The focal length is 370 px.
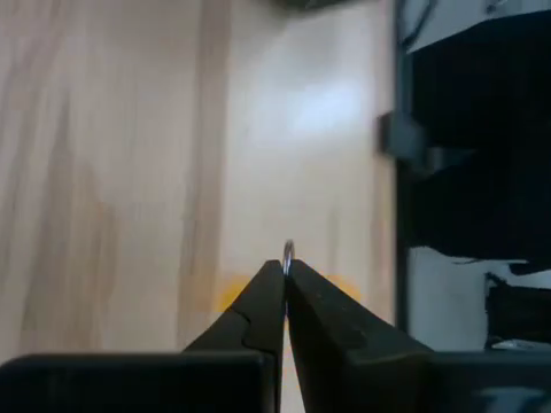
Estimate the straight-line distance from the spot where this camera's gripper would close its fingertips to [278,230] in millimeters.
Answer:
56

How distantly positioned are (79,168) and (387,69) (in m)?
0.201

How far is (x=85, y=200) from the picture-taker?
0.359 ft

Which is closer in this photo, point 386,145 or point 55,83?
point 55,83

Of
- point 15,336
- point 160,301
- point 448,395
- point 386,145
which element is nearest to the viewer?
point 448,395

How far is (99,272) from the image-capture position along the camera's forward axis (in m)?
0.111

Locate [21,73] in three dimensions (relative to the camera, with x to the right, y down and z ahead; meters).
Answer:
(-0.072, -0.038, 0.100)

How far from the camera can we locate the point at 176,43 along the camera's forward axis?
136 mm

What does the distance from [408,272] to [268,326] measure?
7.64 inches

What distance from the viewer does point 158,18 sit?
132 mm

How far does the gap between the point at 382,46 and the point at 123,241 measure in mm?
205

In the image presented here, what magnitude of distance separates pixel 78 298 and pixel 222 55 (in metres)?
0.106

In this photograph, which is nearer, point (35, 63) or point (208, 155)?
point (35, 63)

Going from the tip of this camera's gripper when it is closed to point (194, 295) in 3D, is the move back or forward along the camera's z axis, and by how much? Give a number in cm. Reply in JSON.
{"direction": "forward", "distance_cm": 2.3}

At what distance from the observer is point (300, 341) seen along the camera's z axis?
3.38 inches

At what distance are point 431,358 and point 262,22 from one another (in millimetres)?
166

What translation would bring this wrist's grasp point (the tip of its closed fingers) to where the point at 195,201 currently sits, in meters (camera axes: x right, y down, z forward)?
(-0.033, -0.022, 0.027)

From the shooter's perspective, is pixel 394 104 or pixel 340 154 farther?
pixel 394 104

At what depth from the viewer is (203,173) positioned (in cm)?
14.0

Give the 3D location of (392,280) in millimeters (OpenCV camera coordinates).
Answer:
(69, 44, 226)

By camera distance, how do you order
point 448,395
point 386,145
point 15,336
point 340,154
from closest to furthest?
point 448,395 → point 15,336 → point 340,154 → point 386,145

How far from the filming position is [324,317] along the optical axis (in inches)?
2.79

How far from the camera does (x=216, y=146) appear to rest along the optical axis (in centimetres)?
14.5

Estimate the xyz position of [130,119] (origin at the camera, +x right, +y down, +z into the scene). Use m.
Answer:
(-0.049, -0.029, 0.122)

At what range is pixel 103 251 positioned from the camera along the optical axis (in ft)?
0.368

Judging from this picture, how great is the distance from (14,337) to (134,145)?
0.066 meters

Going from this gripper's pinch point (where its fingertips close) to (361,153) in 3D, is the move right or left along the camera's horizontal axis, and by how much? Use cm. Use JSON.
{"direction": "right", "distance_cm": 4.5}
